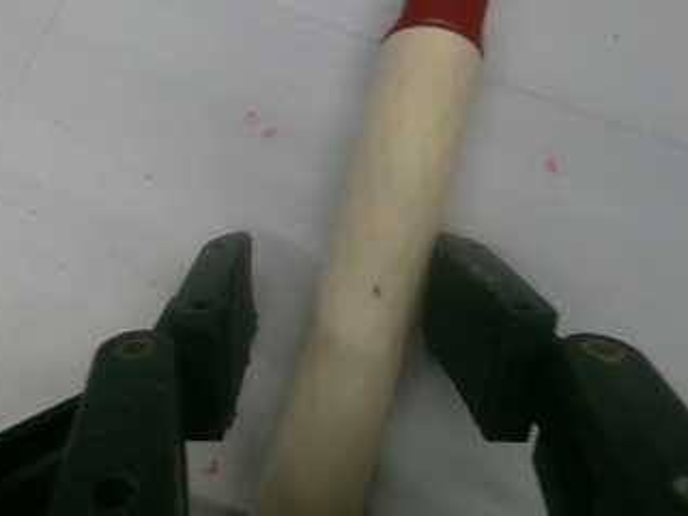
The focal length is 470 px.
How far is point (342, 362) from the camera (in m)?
0.08
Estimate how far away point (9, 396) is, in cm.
10.8
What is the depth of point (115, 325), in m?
0.11
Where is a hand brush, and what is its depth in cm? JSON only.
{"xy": [385, 259], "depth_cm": 8.6}
